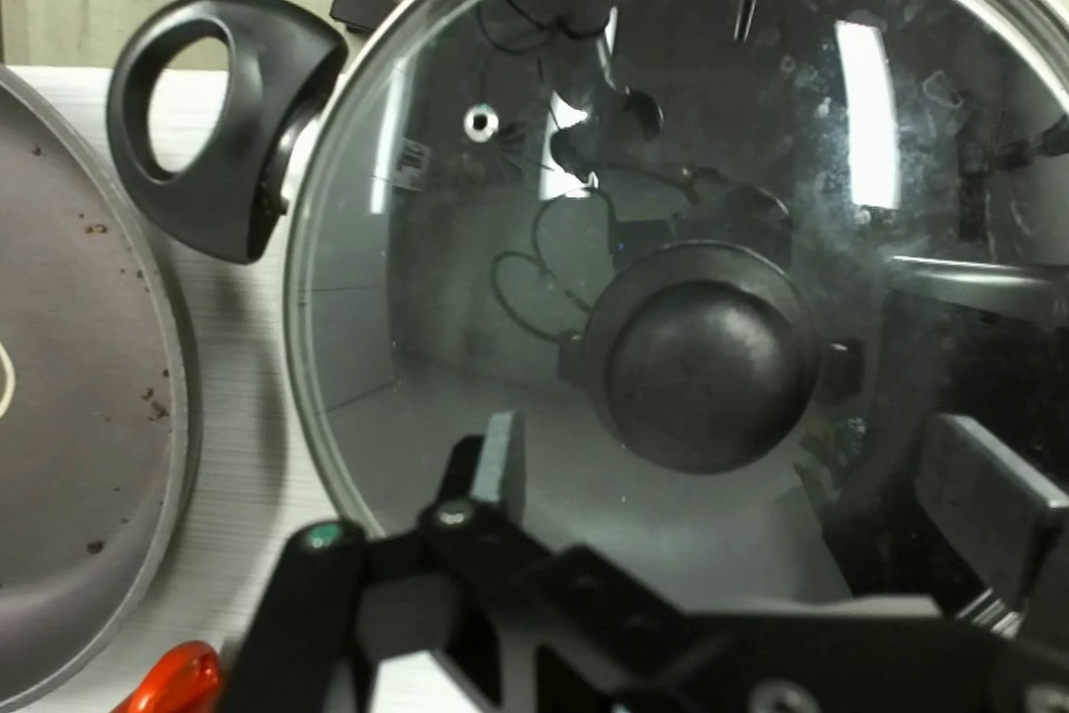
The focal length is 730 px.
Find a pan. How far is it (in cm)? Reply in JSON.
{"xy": [70, 335], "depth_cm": 35.6}
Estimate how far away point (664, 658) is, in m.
0.08
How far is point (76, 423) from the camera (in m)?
0.36
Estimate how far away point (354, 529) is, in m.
0.11
